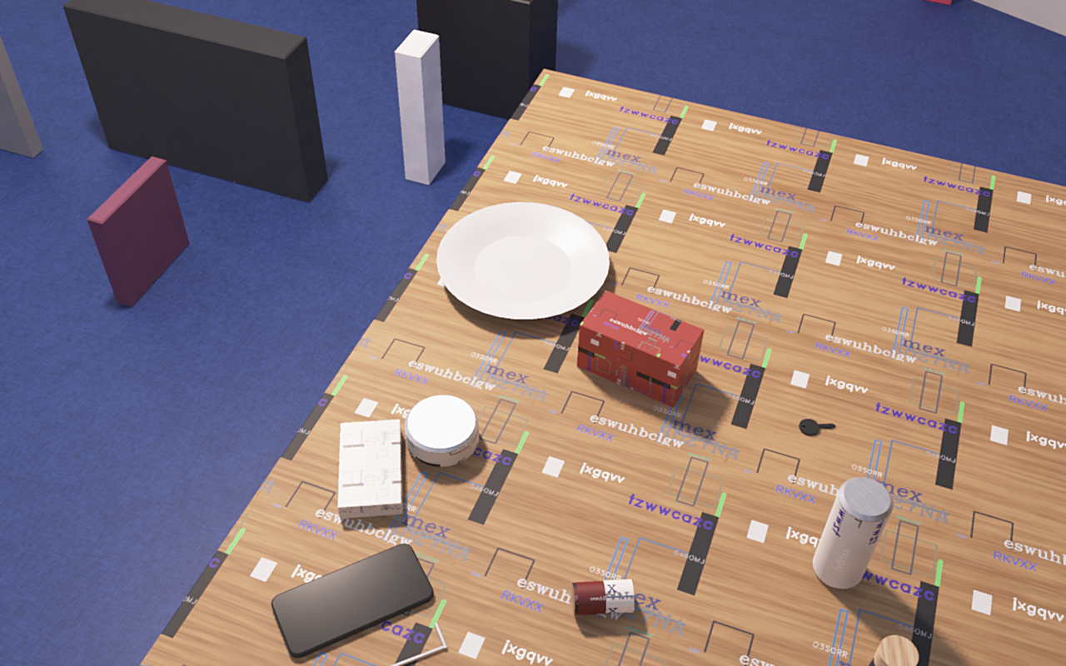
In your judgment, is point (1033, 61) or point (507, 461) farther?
point (1033, 61)

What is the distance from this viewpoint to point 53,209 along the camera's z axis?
2951 mm

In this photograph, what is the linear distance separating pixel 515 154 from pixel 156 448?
1216mm

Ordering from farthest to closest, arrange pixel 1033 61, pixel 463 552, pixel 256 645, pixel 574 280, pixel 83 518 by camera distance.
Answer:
pixel 1033 61
pixel 83 518
pixel 574 280
pixel 463 552
pixel 256 645

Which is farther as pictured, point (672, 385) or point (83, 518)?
point (83, 518)

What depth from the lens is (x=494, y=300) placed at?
142.6 centimetres

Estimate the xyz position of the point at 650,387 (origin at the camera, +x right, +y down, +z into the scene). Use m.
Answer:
(0.142, 0.066, 1.310)

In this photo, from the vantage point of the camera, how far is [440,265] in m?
1.445

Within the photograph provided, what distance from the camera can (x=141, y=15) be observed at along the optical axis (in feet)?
9.116

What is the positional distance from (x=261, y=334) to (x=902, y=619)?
1867mm

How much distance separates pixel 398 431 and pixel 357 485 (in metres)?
0.086

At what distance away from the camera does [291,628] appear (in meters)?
1.094

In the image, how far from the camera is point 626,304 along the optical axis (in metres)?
1.328

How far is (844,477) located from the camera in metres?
1.246

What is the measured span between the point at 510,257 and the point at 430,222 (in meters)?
1.487

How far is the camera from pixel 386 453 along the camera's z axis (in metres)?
1.231

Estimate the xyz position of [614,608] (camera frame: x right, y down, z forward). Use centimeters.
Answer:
(8.2, 28.0, 110.2)
